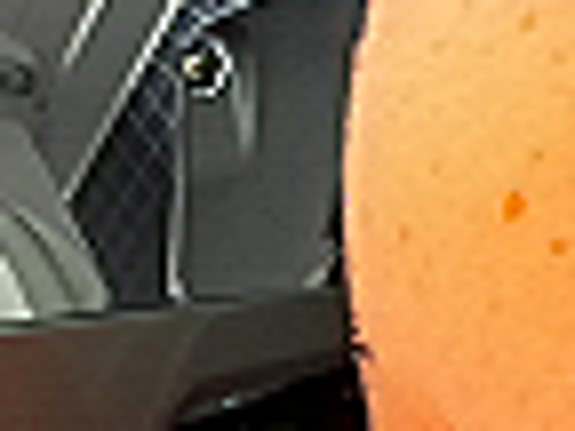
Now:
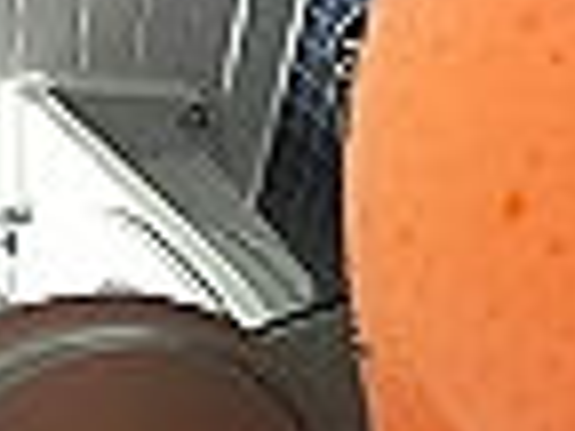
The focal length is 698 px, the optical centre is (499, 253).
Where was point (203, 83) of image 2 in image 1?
[39, 47]
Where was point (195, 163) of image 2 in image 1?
[5, 133]
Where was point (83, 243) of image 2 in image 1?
out of view
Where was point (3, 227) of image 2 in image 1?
out of view
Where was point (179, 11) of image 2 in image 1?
out of view
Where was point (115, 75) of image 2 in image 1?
out of view
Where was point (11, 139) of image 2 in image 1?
out of view
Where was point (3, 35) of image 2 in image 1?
out of view
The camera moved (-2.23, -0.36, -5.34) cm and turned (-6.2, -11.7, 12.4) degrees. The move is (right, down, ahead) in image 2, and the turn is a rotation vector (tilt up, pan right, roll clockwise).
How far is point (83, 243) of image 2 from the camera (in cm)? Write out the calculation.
Match in image 1: out of view, so can't triangulate
Depth ≈ 85.4 cm
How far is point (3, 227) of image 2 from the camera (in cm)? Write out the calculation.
Match in image 1: out of view, so can't triangulate
Depth ≈ 94.9 cm
